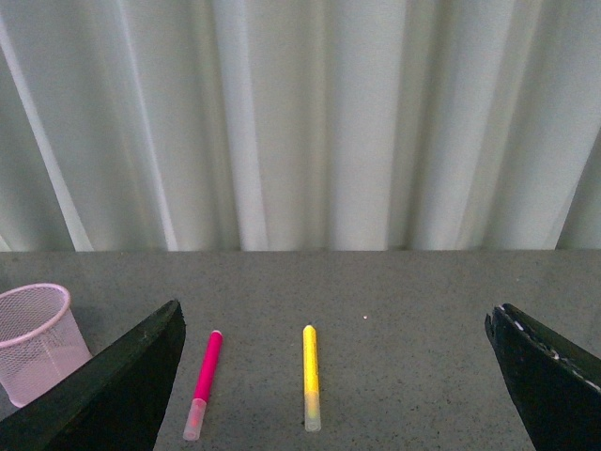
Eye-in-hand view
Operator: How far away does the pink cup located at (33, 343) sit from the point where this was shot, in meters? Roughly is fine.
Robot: 0.34 m.
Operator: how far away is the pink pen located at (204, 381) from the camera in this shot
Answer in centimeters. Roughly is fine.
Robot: 40 cm.
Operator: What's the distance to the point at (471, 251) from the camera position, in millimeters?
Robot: 632 mm.
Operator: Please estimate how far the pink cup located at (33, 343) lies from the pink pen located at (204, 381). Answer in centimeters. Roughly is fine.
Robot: 16 cm.
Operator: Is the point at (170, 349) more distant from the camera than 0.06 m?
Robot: Yes.
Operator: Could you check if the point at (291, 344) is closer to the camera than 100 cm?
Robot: Yes.
